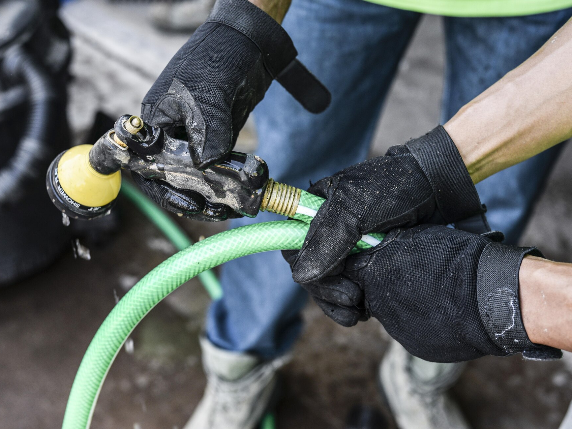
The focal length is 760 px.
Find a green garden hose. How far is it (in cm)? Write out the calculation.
Pixel: (180, 276)
Edge pixels: (62, 426), (310, 194)
Span in pixels = sqrt((310 - 62)^2 + (426 - 194)^2) = 340 px
True span ≈ 31.5 cm
Distance = focal length * true span / span in pixels = 760 * 31.5 / 340 = 70.4 cm
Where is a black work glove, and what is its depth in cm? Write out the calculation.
Pixel: (222, 90)
Edge pixels: (159, 203), (267, 15)
Span in pixels = sqrt((267 - 159)^2 + (203 - 15)^2) = 217 px
True span ≈ 19.2 cm
Distance = focal length * true span / span in pixels = 760 * 19.2 / 217 = 67.2 cm
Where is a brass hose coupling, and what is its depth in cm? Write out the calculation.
Pixel: (280, 199)
Edge pixels: (263, 194), (298, 204)
Span in pixels = sqrt((298 - 263)^2 + (204 - 194)^2) = 36 px
True span ≈ 3.2 cm
Distance = focal length * true span / span in pixels = 760 * 3.2 / 36 = 67.6 cm
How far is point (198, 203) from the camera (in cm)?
65.2
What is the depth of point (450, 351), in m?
0.634
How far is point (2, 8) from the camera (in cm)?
104.5
